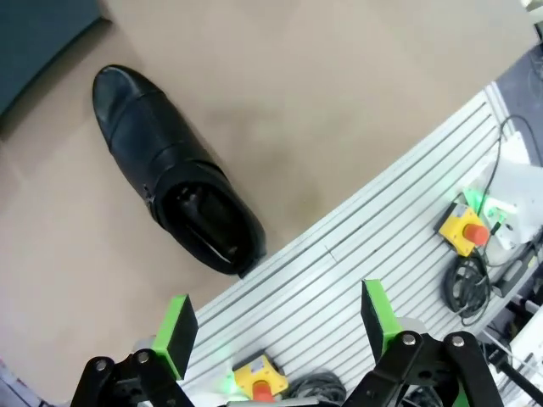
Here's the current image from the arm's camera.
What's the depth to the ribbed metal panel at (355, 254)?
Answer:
55.2cm
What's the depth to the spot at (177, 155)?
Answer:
26.1cm
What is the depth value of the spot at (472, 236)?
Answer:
48.3cm
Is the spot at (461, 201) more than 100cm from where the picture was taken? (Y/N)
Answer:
N
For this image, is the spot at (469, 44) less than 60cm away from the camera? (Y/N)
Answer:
Y
